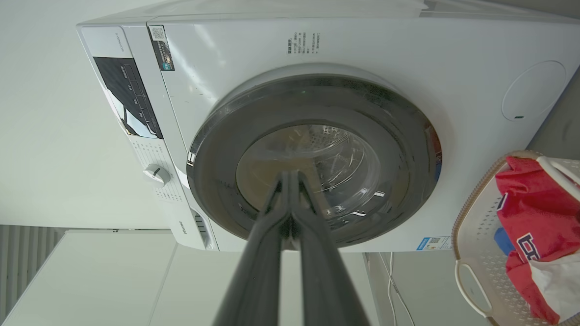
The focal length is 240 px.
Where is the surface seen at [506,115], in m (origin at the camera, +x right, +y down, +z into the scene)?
(0.404, -0.088, 0.442)

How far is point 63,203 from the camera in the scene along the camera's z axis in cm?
145.8

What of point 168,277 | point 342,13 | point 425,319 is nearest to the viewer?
point 342,13

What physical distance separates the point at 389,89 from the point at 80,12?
43.74 inches

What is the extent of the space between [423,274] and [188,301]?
1157mm

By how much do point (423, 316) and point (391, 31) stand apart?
108.0cm

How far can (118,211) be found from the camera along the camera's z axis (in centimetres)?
150.7

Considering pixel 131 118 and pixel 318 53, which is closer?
pixel 318 53

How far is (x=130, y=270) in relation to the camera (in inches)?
55.12

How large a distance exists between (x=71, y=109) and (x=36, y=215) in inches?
40.92

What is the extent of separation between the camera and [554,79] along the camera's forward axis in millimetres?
398

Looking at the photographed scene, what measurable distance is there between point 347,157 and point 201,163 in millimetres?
304

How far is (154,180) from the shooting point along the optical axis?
1.750ft

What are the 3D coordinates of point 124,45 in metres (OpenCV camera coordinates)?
(-0.260, -0.185, 0.369)

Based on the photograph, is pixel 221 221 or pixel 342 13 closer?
pixel 342 13

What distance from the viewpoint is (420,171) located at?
0.45 m

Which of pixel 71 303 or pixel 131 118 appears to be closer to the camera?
pixel 131 118

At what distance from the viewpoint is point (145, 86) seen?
410 millimetres

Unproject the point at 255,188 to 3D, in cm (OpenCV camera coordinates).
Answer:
(-8.1, 5.8, 55.8)

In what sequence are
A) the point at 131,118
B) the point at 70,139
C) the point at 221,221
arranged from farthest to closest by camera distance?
1. the point at 70,139
2. the point at 221,221
3. the point at 131,118

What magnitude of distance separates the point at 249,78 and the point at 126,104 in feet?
0.80

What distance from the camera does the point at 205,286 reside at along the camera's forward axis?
1327 mm

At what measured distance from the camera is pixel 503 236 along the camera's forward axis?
488mm
